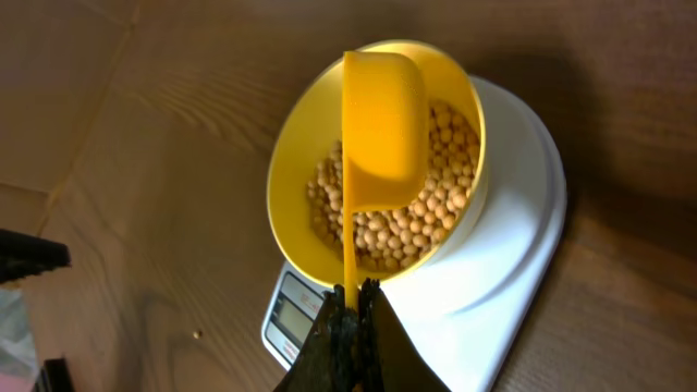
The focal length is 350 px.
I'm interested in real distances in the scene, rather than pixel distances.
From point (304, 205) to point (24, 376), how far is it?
3.357ft

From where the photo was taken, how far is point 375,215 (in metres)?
0.19

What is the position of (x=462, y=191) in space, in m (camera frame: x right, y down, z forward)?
(0.055, -0.002, 0.165)

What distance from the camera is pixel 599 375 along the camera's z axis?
15.7cm

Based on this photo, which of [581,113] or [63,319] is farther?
[63,319]

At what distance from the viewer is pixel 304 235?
18.9 cm

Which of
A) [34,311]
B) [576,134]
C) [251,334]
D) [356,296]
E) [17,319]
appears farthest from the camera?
[17,319]

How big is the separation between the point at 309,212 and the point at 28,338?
0.97 m

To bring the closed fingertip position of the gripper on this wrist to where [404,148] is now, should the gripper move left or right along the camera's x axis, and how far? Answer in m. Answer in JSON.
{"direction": "right", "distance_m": 0.020}

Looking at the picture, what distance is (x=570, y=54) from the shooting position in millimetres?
200

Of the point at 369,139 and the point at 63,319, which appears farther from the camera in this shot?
the point at 63,319

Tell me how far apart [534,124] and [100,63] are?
2.741 ft

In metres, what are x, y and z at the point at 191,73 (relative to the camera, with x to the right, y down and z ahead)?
(-0.217, -0.171, 0.496)

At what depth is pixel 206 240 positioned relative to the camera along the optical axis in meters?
0.37

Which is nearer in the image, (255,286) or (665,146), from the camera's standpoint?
(665,146)

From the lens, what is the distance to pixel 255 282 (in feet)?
1.01

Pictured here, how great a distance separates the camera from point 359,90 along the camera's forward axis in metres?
0.12

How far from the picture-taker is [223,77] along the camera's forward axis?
43.6 centimetres

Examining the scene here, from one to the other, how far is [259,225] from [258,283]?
5.2 centimetres

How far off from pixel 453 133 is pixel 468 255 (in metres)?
0.06

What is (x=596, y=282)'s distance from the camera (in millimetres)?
166

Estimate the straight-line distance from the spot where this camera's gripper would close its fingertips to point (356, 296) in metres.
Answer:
0.01

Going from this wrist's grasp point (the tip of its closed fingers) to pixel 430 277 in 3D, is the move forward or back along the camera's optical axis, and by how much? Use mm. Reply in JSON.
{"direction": "forward", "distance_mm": 79}

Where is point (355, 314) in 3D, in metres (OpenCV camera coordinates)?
(0.002, 0.029, 0.085)

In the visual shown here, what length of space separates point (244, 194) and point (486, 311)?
0.824 feet

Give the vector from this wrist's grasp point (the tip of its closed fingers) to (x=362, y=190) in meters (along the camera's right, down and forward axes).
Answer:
(0.006, -0.036, 0.026)

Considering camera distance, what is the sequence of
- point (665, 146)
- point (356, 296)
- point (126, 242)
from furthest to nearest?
point (126, 242) → point (665, 146) → point (356, 296)
